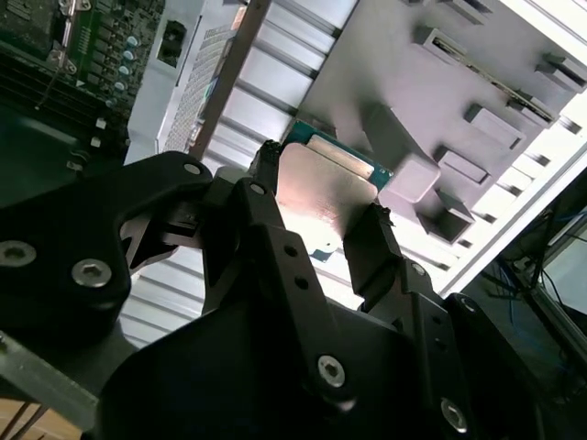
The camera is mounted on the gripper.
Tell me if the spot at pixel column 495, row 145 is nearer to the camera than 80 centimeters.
Yes.
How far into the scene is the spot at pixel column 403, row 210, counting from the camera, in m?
Roughly 0.40 meters.
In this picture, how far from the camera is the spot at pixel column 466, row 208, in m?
Roughly 0.38 meters.
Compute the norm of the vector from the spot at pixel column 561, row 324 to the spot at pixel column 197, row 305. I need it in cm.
Roughly 121 centimeters.
